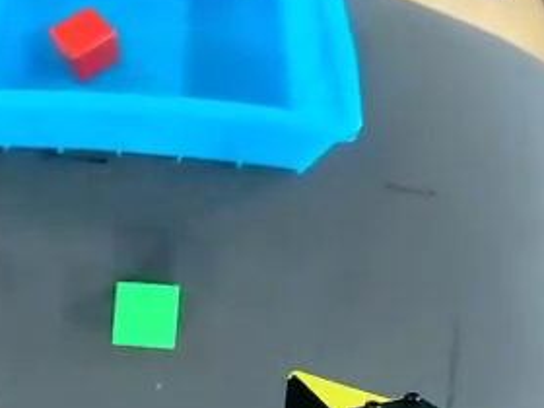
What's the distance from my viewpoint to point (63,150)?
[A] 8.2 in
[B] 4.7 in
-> A
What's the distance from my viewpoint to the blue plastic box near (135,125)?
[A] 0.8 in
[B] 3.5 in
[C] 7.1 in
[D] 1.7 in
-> C
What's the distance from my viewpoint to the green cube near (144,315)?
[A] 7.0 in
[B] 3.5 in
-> A
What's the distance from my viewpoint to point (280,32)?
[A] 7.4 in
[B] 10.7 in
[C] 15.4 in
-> B
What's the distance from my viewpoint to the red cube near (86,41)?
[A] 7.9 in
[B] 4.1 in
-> A
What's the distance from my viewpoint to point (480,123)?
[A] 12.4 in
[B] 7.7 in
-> A
